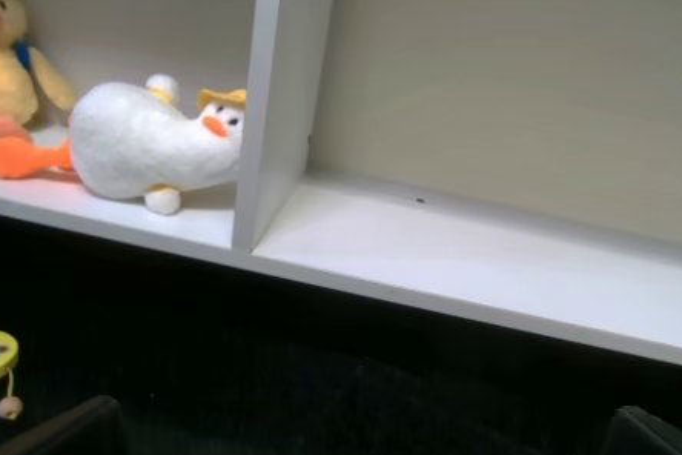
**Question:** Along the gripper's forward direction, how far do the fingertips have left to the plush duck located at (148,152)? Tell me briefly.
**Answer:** Around 0.237 meters forward.

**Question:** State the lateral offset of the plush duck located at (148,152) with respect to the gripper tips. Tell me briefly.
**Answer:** Roughly 0.144 meters left.

